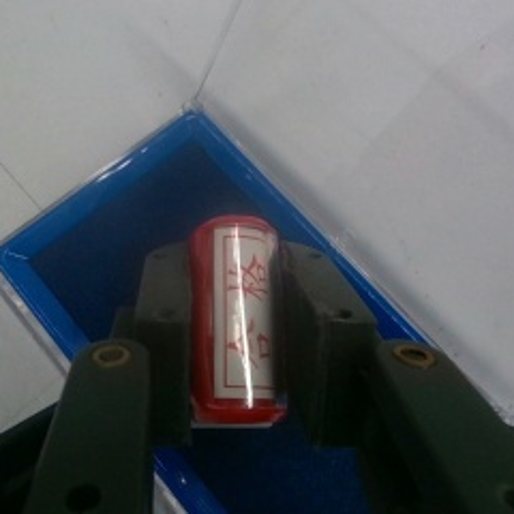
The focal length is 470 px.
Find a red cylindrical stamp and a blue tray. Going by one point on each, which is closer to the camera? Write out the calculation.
Red cylindrical stamp: at (234, 268), depth: about 9.0 cm
Blue tray: at (185, 178), depth: about 15.1 cm
Comparison: 9.0 < 15.1
Answer: red cylindrical stamp
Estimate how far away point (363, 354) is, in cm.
7.3
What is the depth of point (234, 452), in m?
0.13
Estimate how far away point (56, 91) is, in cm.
17.6
